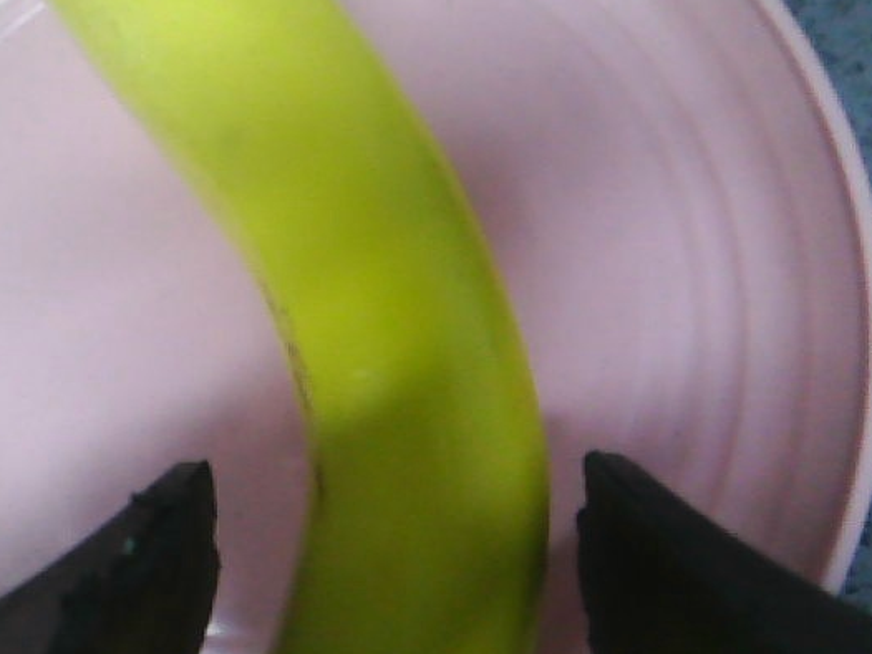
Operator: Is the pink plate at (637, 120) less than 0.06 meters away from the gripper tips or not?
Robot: No
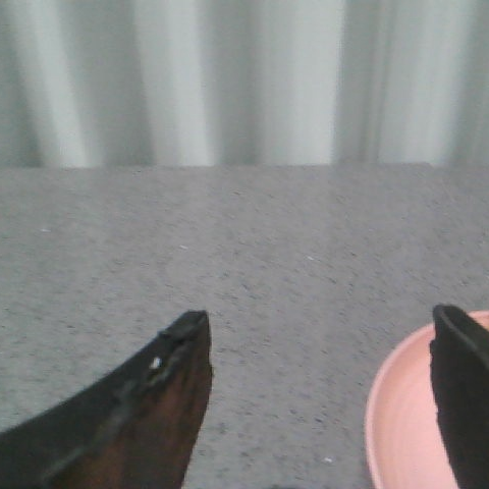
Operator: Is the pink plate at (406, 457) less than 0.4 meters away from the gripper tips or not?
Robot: Yes
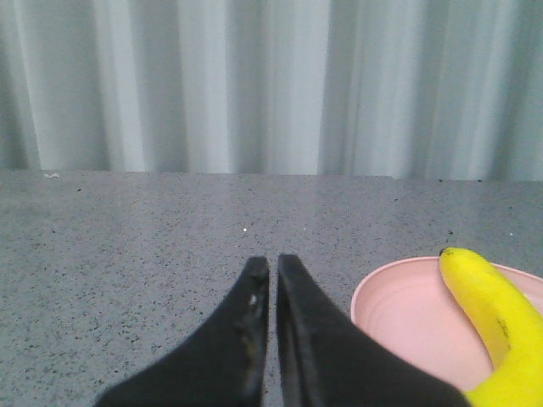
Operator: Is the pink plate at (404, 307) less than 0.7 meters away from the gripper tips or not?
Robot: Yes
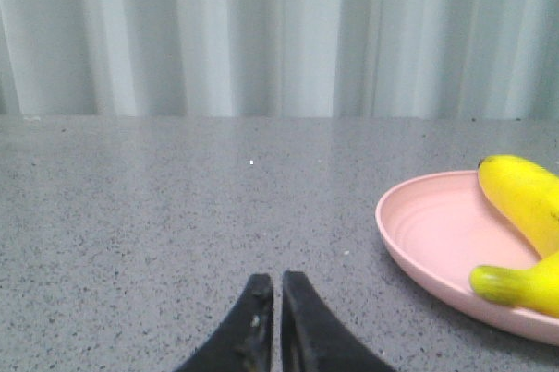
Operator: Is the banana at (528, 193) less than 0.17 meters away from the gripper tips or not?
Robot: No
